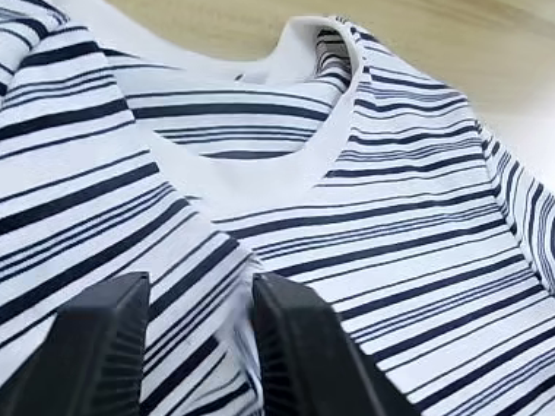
### Compare the depth of the surface at (351, 81) and the surface at (192, 313); which is closer to the camera?
That's the surface at (192, 313).

### Estimate the distance from the camera to the surface at (298, 221). [cm]
About 16.6 cm.

### Order the surface at (199, 123) and the surface at (513, 248) by distance to the camera: which is closest?
the surface at (199, 123)

### Distance, the surface at (298, 221) to the surface at (351, 81)? [cm]
~8.3 cm

### Distance of the surface at (508, 245) from the lens? [cm]
Approximately 23.8 cm.

### Does the surface at (368, 137) fall at a range of less than 47 cm from the camera? Write 1 for yes and 0 for no.
1

